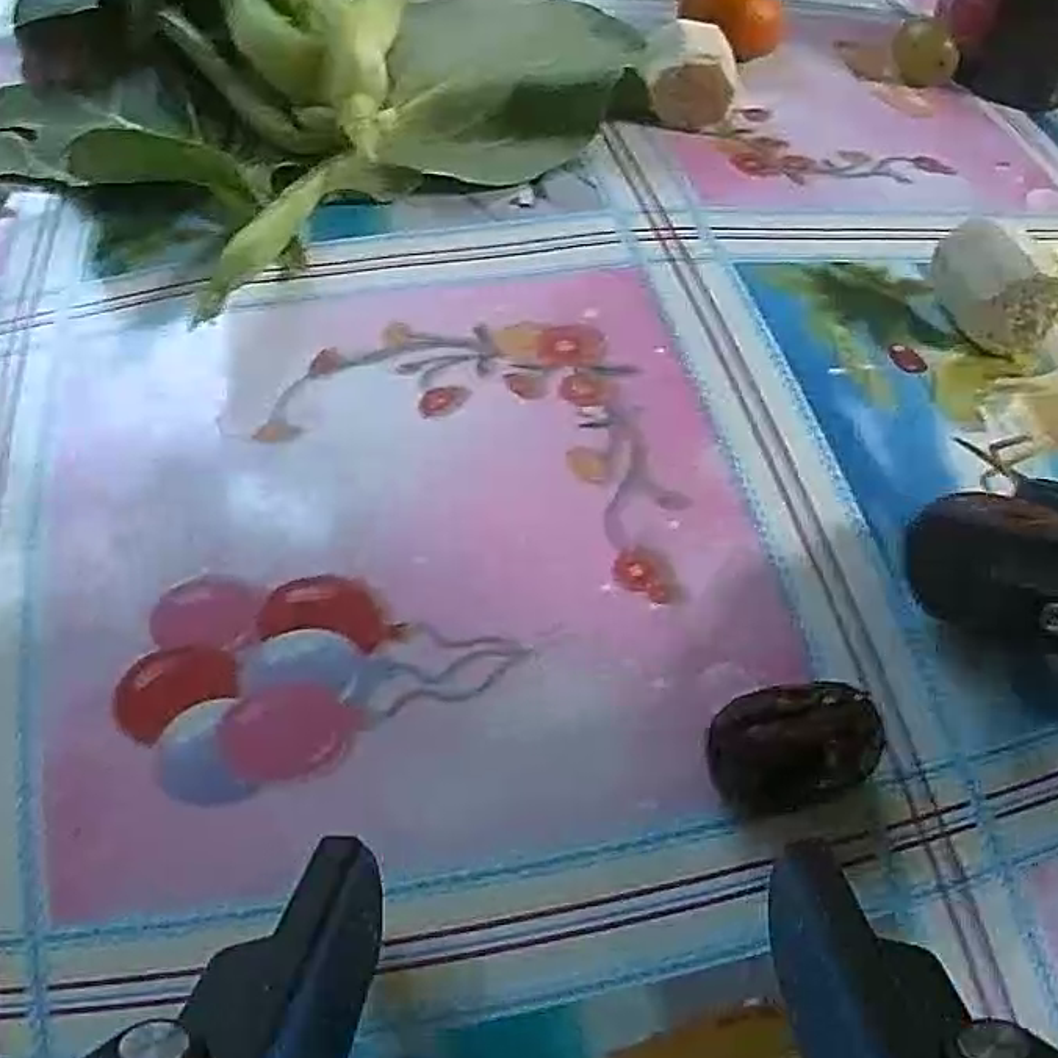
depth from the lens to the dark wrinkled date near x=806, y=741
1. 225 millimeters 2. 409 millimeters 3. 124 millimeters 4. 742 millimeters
3.
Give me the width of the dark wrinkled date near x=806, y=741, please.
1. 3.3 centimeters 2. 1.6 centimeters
2.
